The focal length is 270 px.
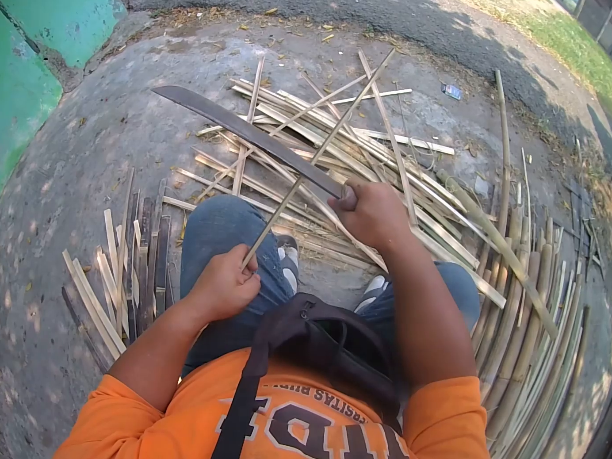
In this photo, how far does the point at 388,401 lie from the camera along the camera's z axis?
0.29 metres

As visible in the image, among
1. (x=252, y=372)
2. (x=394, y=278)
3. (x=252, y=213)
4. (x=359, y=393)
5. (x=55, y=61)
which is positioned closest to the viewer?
(x=252, y=372)

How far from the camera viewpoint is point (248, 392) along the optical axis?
21.9 cm

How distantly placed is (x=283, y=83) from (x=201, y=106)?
0.90m

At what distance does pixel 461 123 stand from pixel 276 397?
1.28 metres

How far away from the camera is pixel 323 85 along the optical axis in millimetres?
1054

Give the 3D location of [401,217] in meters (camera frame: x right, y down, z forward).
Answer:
(0.136, -0.017, 0.373)

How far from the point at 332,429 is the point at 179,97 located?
44.4cm

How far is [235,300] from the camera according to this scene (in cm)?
35.0

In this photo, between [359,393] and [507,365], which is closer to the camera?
[359,393]

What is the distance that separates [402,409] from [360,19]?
1712mm

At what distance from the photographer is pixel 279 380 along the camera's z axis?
0.946 feet

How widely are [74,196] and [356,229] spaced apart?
1.09 meters

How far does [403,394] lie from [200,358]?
1.092 ft

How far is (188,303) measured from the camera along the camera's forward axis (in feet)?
1.07

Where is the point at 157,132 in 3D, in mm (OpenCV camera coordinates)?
(-588, -407, 935)

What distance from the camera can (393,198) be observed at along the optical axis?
381mm

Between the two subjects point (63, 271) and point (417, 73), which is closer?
point (63, 271)

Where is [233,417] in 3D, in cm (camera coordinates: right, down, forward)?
(-6.1, 17.2, 19.8)

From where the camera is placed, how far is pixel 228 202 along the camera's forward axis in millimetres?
428

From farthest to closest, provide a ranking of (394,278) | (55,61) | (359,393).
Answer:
(55,61), (394,278), (359,393)

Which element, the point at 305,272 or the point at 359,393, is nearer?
the point at 359,393

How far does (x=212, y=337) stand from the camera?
0.40 meters
